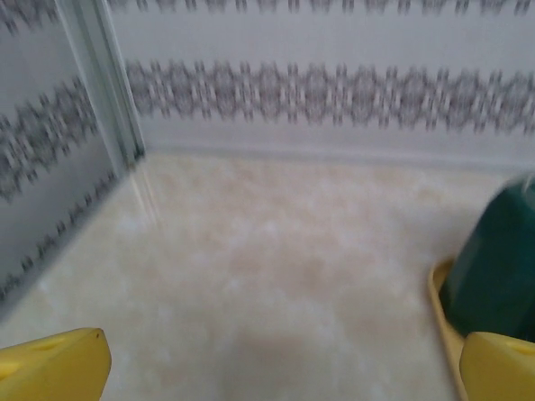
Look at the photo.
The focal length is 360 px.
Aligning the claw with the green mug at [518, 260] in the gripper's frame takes 13.7 centimeters to the right and 4.0 centimeters down.
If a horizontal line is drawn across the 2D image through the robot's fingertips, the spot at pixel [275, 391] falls below it.
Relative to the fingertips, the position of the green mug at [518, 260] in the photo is higher.
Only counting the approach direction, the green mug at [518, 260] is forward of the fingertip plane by 10.6 centimeters.
